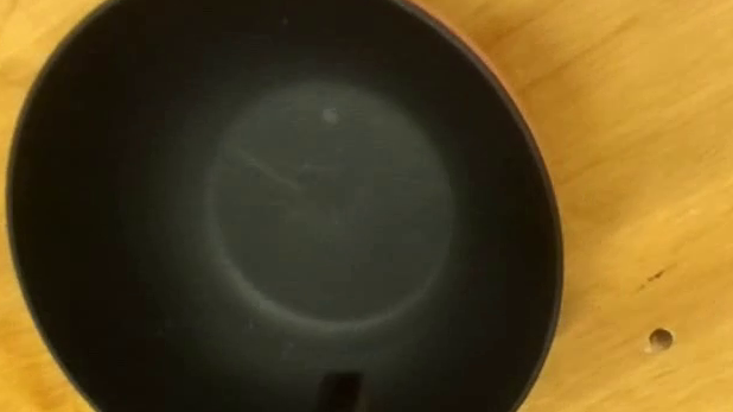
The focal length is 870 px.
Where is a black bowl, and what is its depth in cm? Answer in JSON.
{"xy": [285, 213], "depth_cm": 34.0}
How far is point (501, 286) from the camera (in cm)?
31.5
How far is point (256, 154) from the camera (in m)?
0.331
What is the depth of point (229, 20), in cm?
28.4
